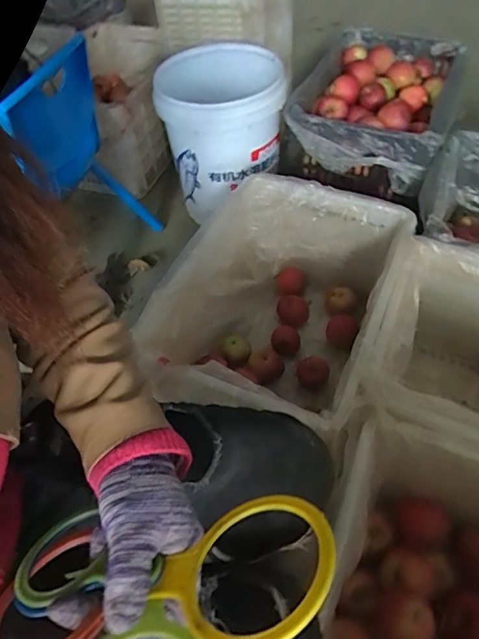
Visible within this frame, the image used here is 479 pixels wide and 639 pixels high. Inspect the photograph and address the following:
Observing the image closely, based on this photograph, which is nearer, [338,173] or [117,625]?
[117,625]

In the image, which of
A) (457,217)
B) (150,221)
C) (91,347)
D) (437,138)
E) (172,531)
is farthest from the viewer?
(150,221)

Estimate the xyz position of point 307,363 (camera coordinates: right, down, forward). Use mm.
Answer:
(136, 88, 925)

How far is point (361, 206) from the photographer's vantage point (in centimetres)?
86.8

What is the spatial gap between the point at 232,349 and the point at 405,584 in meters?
0.504

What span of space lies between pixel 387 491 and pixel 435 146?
0.658 meters

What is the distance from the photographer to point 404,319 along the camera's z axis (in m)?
0.722

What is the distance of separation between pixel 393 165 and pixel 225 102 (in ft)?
1.257

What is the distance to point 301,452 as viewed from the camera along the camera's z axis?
0.416 meters

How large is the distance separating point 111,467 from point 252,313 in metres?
0.731

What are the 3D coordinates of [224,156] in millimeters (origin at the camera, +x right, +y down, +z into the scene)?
(-35, -377, 1075)

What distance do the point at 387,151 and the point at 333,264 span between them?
0.264 metres

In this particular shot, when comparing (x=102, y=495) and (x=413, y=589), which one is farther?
(x=413, y=589)

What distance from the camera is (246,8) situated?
1.104 meters

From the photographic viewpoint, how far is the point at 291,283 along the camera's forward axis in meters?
1.096

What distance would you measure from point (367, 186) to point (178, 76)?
504 millimetres

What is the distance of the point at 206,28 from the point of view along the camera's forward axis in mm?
1202

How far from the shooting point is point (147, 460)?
317 millimetres

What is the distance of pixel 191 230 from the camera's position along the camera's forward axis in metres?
1.267

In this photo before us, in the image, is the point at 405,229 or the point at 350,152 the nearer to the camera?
the point at 405,229

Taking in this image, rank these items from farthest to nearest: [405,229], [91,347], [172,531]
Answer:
[405,229] > [91,347] > [172,531]

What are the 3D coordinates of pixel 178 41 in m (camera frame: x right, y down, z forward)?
(-0.163, -0.740, 1.238)

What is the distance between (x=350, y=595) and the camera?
0.669 m
